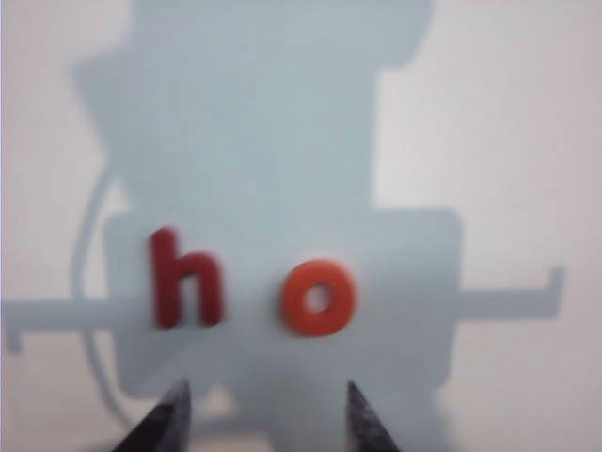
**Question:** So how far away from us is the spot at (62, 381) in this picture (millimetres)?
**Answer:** Looks like 147mm.

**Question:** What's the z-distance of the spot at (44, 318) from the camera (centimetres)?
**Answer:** Depth: 14.2cm.

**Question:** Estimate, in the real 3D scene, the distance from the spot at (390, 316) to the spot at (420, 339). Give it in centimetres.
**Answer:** roughly 1.4cm

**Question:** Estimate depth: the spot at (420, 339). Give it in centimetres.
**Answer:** Maybe 15.1cm.

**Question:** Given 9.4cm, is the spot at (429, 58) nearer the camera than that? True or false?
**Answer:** False

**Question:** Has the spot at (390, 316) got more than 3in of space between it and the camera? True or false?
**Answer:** True

